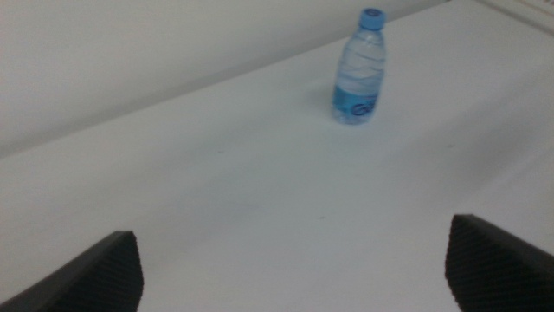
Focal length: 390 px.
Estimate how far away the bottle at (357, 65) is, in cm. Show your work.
Physical size: about 6.0 cm
Opposite edges: (340, 62), (384, 71)
Size in the image = sqrt((384 - 340)^2 + (71 - 62)^2) = 45 px
Depth = focal length * physical size / size in the image = 390 * 6.0 / 45 = 52.0 cm
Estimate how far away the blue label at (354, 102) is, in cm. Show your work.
Physical size: about 5.8 cm
Opposite edges: (334, 99), (374, 106)
Size in the image = sqrt((374 - 334)^2 + (106 - 99)^2) = 41 px
Depth = focal length * physical size / size in the image = 390 * 5.8 / 41 = 55.2 cm
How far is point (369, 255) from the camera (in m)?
0.449
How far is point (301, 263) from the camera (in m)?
0.440
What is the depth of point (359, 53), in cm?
50.2
